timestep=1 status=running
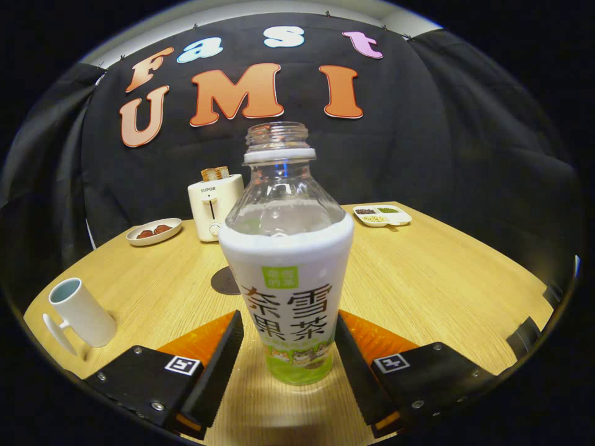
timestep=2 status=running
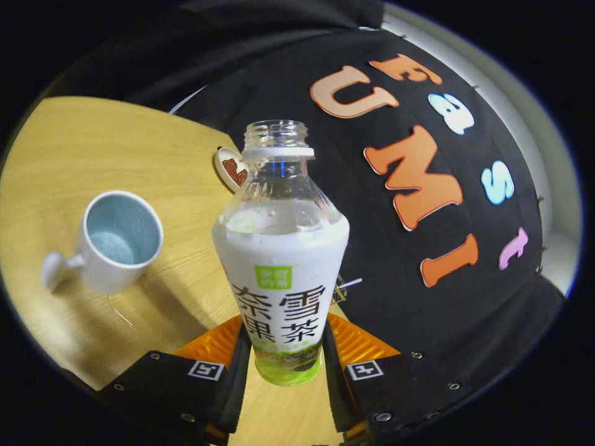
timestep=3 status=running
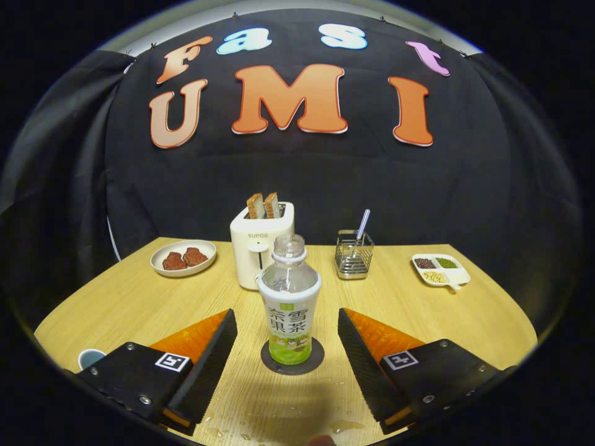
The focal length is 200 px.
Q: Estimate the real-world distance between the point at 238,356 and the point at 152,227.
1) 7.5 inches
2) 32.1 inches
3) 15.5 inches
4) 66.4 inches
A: 2
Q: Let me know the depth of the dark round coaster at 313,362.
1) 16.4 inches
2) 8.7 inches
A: 2
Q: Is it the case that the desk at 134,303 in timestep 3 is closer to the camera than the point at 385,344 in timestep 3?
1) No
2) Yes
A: 1
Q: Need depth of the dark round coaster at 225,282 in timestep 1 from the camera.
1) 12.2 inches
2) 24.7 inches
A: 1
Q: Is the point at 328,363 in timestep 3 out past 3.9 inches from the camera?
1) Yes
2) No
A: 1
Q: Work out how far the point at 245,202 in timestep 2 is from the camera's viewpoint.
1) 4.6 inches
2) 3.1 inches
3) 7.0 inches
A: 2
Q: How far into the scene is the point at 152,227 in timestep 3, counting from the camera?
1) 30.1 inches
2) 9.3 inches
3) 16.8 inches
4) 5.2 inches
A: 1
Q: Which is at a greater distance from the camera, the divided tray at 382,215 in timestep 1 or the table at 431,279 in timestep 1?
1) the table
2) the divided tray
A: 2
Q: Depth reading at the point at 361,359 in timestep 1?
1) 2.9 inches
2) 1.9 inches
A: 1
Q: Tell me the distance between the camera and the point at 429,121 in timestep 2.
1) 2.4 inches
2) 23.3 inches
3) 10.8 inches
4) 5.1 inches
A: 2
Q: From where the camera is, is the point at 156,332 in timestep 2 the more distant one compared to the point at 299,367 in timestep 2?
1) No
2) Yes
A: 2
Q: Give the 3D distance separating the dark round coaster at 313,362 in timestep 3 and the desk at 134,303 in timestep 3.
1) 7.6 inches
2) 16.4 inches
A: 2
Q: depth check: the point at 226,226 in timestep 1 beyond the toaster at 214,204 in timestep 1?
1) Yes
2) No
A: 2
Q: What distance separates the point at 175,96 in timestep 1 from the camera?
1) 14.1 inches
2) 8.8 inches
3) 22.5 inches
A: 3
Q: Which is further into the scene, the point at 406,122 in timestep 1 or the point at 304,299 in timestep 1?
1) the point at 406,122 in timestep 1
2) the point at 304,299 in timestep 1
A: 1
